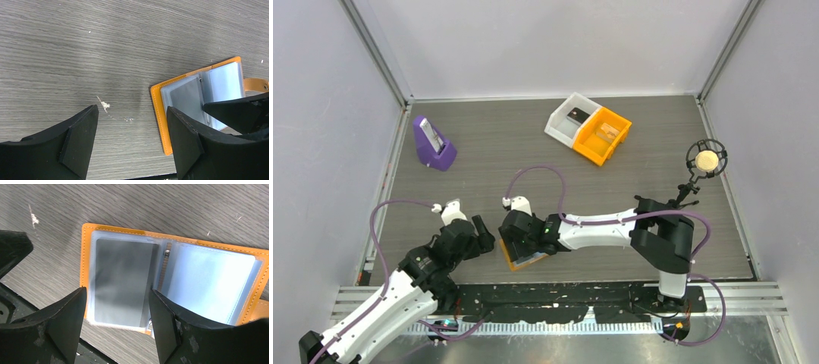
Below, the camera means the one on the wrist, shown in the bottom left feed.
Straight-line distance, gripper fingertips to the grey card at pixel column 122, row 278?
1.5 cm.

